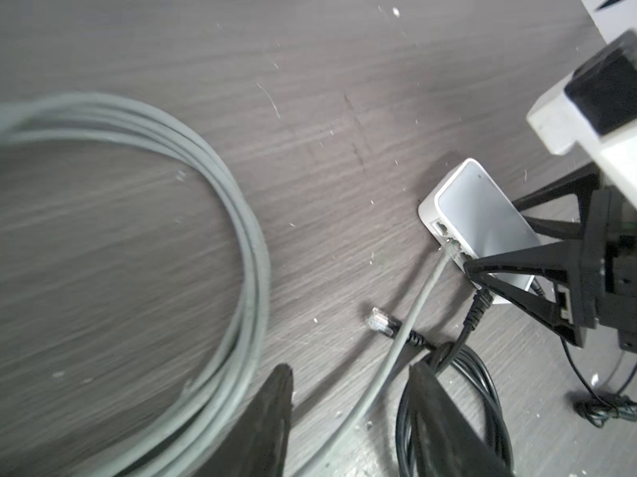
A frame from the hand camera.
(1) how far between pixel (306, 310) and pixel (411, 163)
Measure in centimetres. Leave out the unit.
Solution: 14.7
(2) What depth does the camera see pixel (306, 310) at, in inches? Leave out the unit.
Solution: 7.1
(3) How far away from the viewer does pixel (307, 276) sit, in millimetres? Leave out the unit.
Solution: 186
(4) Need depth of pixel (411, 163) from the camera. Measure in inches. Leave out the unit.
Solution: 8.9
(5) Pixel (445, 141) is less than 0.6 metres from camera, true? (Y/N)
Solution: Y.
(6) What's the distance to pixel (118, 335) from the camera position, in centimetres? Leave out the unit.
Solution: 15.7
